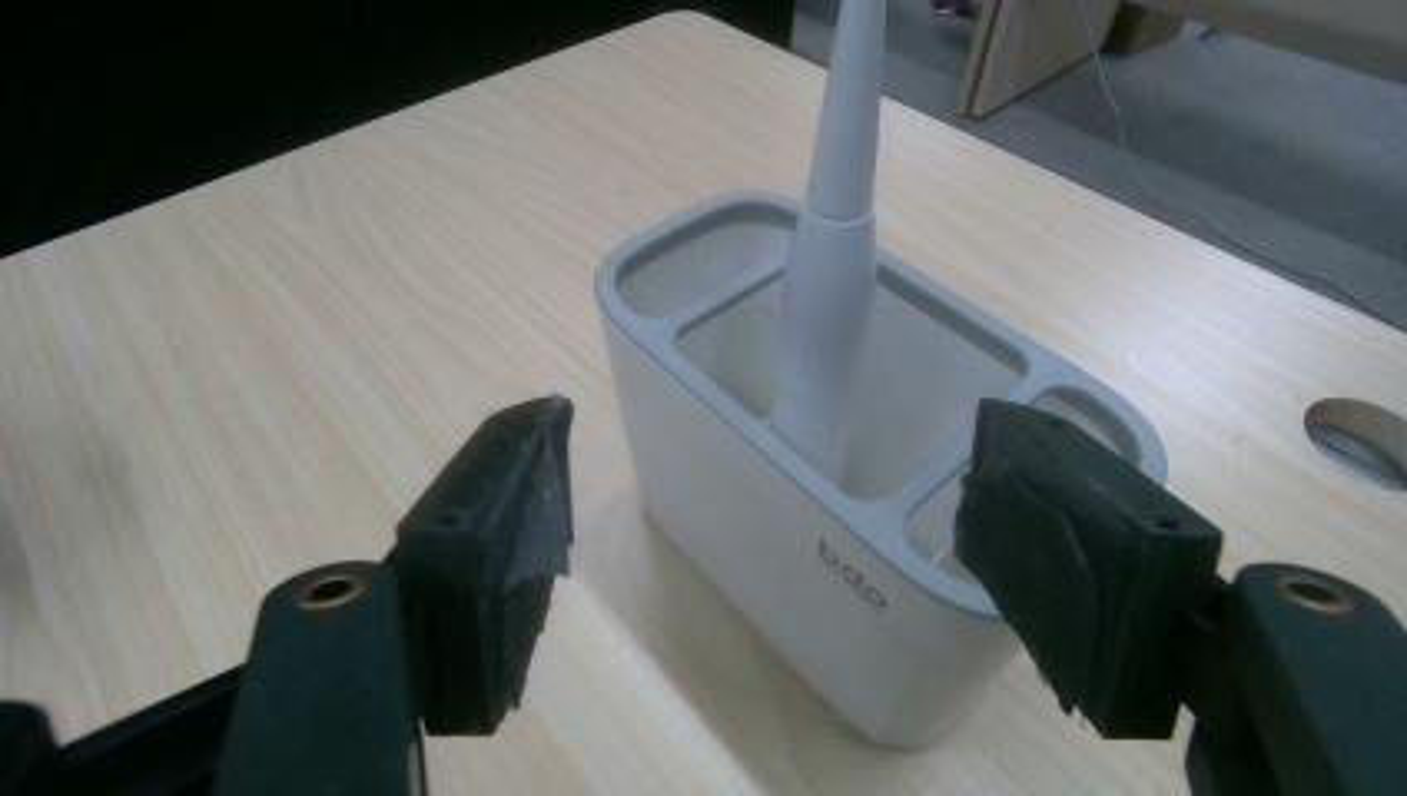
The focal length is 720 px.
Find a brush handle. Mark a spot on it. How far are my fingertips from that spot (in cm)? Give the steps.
Where the fingertips would meet: at (759, 439), depth ≈ 11.2 cm
Brush handle: at (831, 283), depth ≈ 17.1 cm
Forward = object depth − fingertip depth = 17.1 − 11.2 = 5.9 cm
Right of the fingertips ≈ 2.2 cm
Down from the fingertips ≈ -3.3 cm
Distance = √(forward² + right² + down²) = √(5.9² + 2.2² + (-3.3)²) = 7.1 cm
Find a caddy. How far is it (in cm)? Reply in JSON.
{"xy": [748, 512], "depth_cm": 19.3}
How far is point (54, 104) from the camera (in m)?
0.464
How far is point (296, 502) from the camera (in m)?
0.290
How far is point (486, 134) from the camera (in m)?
0.467
